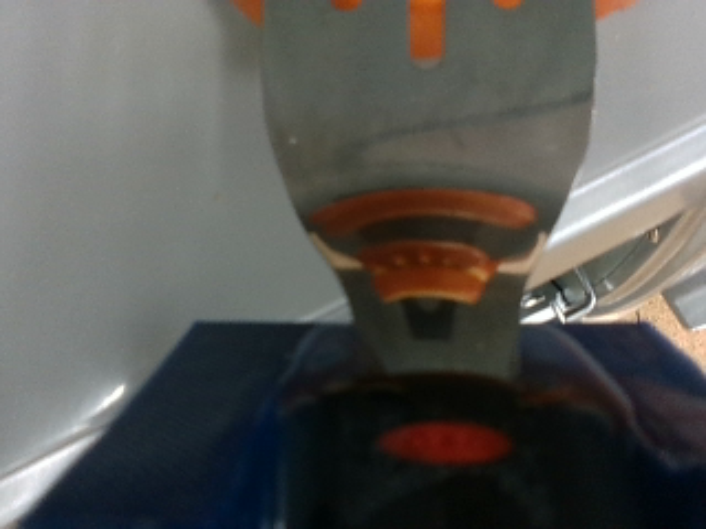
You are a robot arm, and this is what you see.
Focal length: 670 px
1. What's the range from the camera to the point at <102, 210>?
Roughly 14.9 cm
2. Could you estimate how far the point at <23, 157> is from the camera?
Roughly 15.1 cm
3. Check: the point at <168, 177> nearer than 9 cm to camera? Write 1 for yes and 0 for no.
0
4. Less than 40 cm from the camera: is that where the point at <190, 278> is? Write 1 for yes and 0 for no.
1
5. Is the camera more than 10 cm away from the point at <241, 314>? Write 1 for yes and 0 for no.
1
